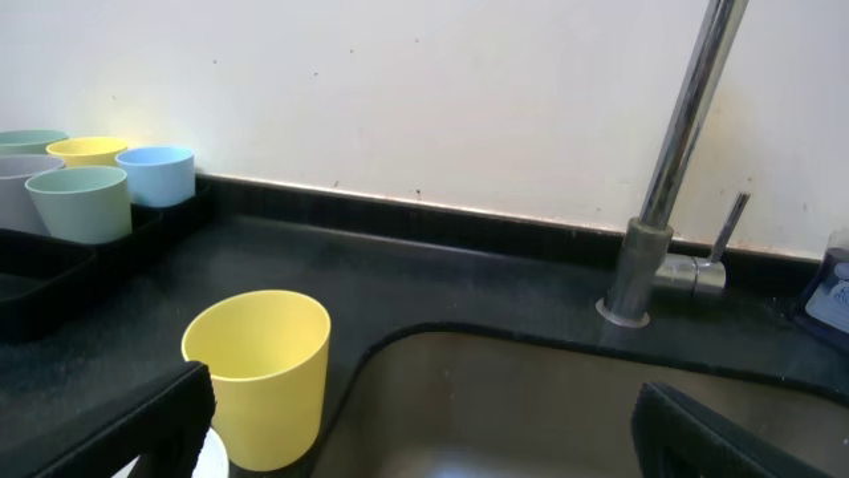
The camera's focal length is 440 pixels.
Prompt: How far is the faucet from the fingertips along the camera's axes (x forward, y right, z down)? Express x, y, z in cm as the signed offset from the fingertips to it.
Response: [29.0, 20.4, -1.1]

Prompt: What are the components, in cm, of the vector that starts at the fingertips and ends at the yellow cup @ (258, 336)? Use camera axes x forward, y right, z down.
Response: [17.9, -10.5, 2.5]

